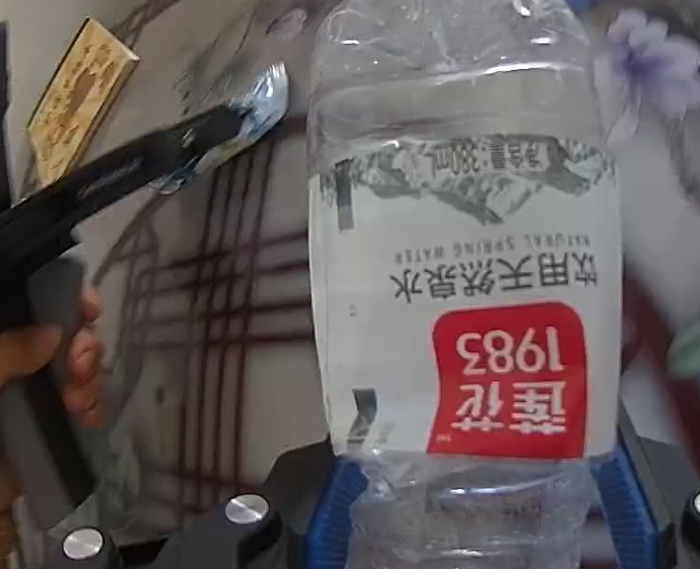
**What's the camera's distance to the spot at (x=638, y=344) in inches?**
6.1

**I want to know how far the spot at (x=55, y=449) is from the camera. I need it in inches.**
9.0

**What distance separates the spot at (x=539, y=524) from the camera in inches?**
3.7

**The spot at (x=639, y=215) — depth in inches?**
6.4

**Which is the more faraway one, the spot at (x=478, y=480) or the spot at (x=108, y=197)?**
spot at (x=108, y=197)

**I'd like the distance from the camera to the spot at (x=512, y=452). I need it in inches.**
3.3

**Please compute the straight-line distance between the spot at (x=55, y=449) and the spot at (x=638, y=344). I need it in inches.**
9.4

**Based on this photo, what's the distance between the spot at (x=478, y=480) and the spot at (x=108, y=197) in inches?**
7.3

